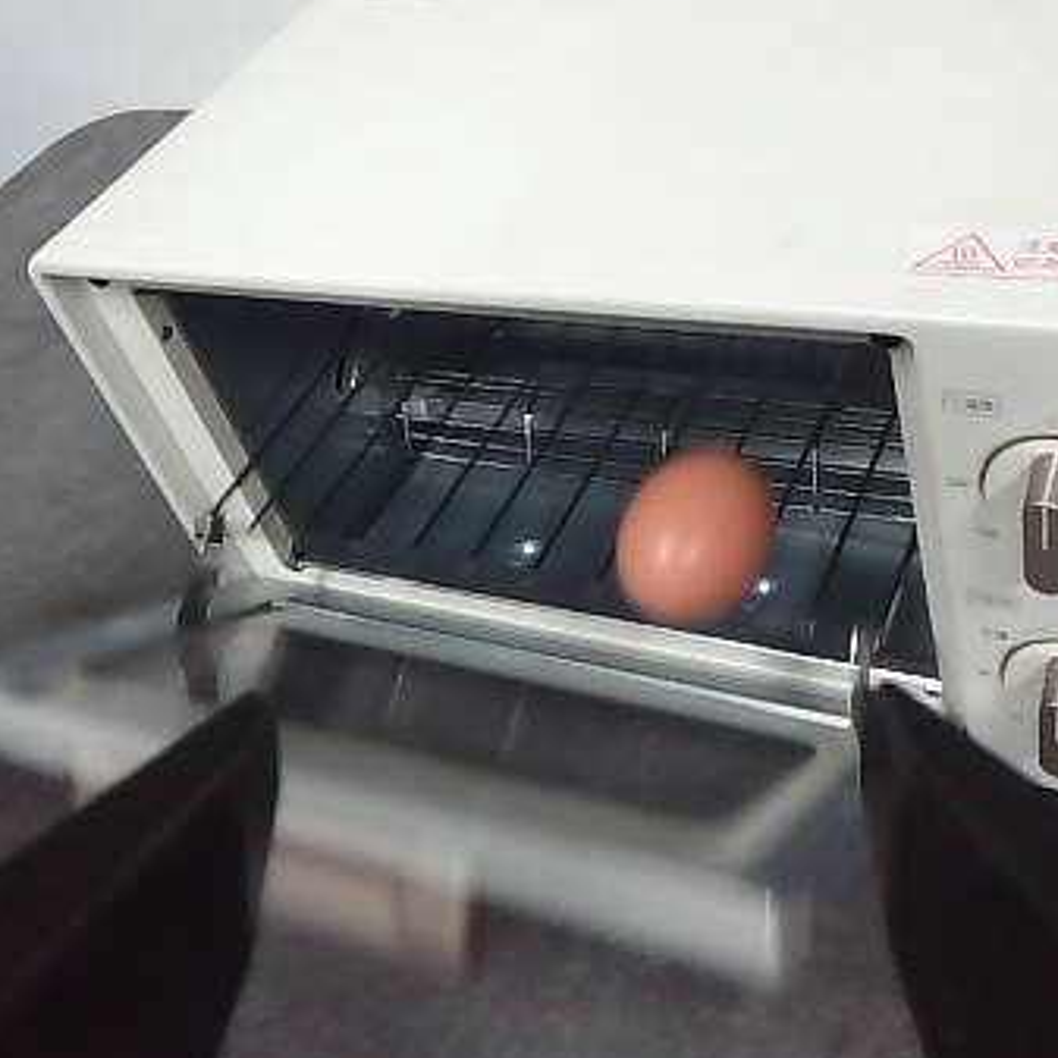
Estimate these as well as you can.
the small reddish-brown egg_width (centimeters): 5.0
depth of the small reddish-brown egg (centimeters): 44.0
